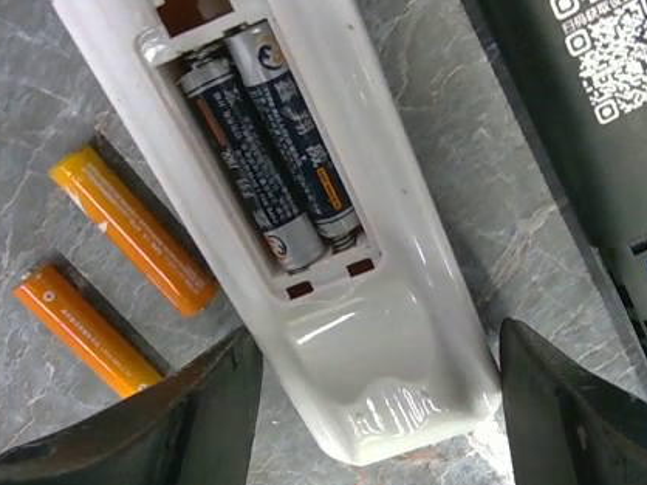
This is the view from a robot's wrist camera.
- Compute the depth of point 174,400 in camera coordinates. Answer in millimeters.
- 99 millimeters.
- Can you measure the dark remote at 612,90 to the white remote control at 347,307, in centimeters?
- 6.7 centimeters.
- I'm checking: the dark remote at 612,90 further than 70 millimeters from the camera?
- Yes.
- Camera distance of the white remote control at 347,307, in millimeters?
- 126 millimeters.
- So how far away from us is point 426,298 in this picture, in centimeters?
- 12.3 centimeters.
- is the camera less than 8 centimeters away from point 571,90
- No.
